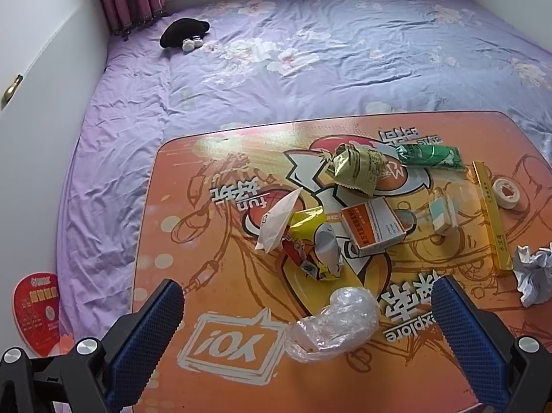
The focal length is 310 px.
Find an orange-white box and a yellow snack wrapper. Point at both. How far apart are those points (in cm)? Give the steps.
Orange-white box: pixel (372, 224), depth ≈ 28.9 cm
Yellow snack wrapper: pixel (355, 166), depth ≈ 29.7 cm
Difference across the image ≈ 5.9 cm
Depth difference = 29.7 - 28.9 = 0.8 cm
Total distance = sqrt(difference across the image^2 + depth difference^2) = sqrt(5.9^2 + 0.8^2) = 6.0 cm
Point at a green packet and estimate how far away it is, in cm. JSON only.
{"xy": [410, 155], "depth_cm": 36.4}
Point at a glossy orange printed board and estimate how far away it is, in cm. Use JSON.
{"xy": [224, 396], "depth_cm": 20.2}
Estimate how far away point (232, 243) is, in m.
0.295
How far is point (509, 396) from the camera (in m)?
0.053
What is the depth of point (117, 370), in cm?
6.0
